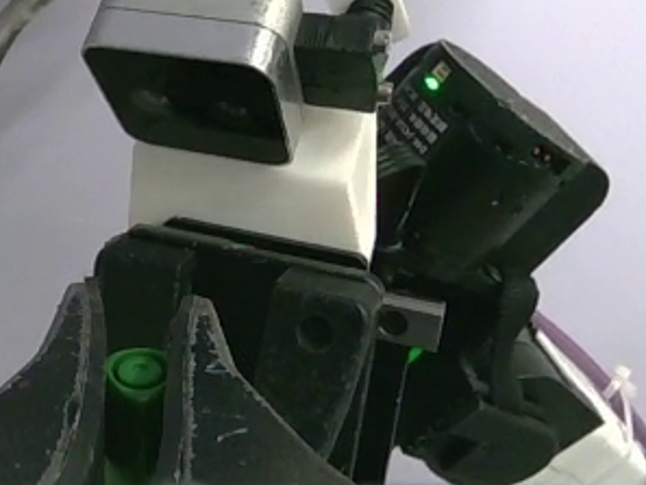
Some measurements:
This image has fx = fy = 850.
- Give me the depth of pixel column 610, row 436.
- About 0.323 m.
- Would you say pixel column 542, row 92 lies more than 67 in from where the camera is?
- No.
